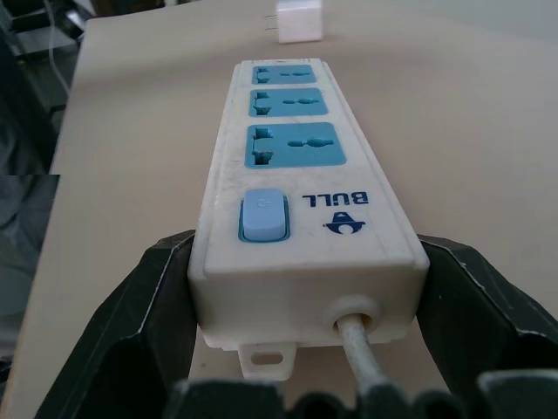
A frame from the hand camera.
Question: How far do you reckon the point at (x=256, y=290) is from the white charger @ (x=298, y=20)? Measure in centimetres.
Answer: about 33.2 centimetres

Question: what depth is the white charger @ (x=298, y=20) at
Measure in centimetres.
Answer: about 33.8 centimetres

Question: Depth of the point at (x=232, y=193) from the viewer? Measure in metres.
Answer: about 0.098 metres

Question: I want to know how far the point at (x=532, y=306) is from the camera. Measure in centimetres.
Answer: about 6.2 centimetres

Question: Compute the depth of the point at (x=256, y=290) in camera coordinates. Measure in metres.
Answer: about 0.078 metres

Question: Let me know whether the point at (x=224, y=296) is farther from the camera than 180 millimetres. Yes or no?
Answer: no

